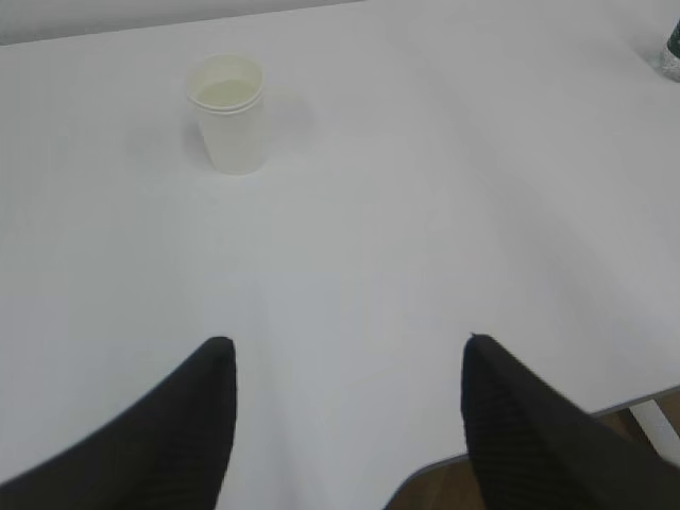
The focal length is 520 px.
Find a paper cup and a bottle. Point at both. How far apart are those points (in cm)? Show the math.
Paper cup: pixel (225, 84), depth ≈ 46.0 cm
Bottle: pixel (672, 50), depth ≈ 58.9 cm
Difference across the image ≈ 47.7 cm
Depth difference = 58.9 − 46.0 = 12.9 cm
Straight-line distance = √(difference across the image² + depth difference²) = √(47.7² + 12.9²) = 49.4 cm
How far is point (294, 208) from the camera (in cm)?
46.3
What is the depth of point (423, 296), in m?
0.407
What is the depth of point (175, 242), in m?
0.435
